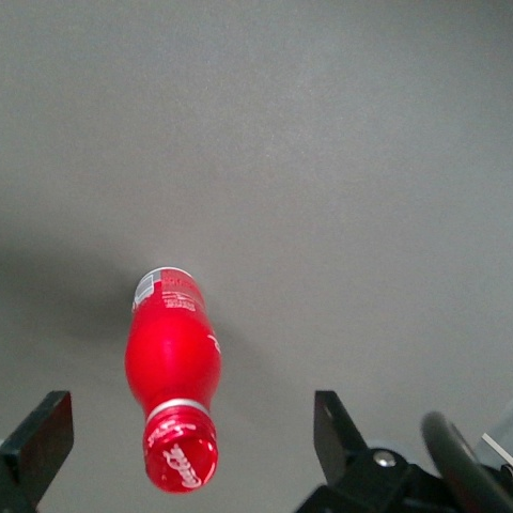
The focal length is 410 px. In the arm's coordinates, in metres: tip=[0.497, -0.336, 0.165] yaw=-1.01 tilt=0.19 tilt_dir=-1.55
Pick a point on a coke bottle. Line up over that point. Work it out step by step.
Coke bottle: pixel (172, 376)
Where the gripper would land: (188, 398)
Gap right in the image ≈ -0.005 m
Gap up in the image ≈ -0.002 m
Image right, in the arm's axes = (cos(yaw), sin(yaw)) = (cos(-1.01), sin(-1.01)) = (0.532, -0.847)
Image up, in the arm's axes = (-sin(yaw), cos(yaw)) = (0.847, 0.532)
Move = gap right × image right + gap up × image up = -0.005 × (0.532, -0.847) + (-0.002) × (0.847, 0.532) = (-0.004, 0.003) m
New position = tip + move = (0.497, -0.336) + (-0.004, 0.003) = (0.493, -0.333) m
Length of the move = √((-0.004)² + 0.003²) = 0.005 m
Lined up before moving (within 0.02 m)? 0.005 < 0.02, so yes
